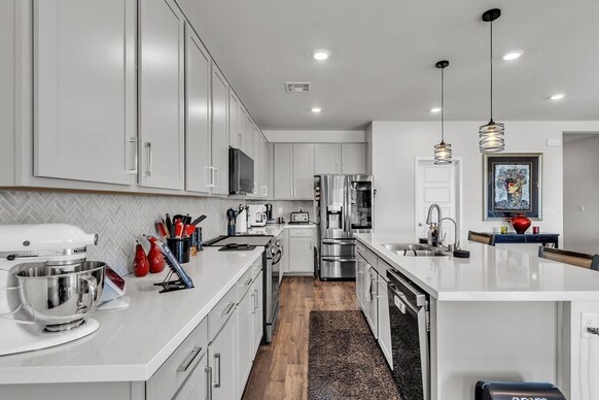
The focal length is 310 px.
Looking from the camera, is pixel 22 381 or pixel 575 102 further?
pixel 575 102

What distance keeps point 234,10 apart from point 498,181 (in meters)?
4.85

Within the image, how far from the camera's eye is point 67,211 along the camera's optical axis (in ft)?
4.53

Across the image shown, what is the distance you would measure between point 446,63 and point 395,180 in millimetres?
2417

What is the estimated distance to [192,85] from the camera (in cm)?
204

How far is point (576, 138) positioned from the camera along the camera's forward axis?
21.4 ft

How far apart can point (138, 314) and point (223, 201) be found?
283cm

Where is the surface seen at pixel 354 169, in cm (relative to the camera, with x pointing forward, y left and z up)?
(566, -101, 56)

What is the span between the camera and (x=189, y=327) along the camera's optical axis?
1.00 m

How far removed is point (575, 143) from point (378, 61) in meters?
6.63

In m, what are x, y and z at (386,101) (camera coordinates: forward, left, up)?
(4.13, -1.17, 1.32)

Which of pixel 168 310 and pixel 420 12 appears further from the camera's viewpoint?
pixel 420 12

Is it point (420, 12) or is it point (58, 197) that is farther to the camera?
point (420, 12)

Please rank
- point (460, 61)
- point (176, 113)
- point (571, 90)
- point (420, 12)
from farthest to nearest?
point (571, 90) > point (460, 61) > point (420, 12) > point (176, 113)

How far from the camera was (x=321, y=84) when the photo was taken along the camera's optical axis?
3505 mm

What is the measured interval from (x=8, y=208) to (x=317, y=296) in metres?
3.52

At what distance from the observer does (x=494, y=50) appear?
2672 mm

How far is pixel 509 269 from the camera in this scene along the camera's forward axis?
1681mm

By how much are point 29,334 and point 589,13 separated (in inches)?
138

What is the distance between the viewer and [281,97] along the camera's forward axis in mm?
3963

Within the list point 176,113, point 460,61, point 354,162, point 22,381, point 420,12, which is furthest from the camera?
point 354,162

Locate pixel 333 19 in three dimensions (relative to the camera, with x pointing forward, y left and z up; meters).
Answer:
(2.24, -0.25, 1.30)

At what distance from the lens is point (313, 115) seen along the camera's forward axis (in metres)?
4.80
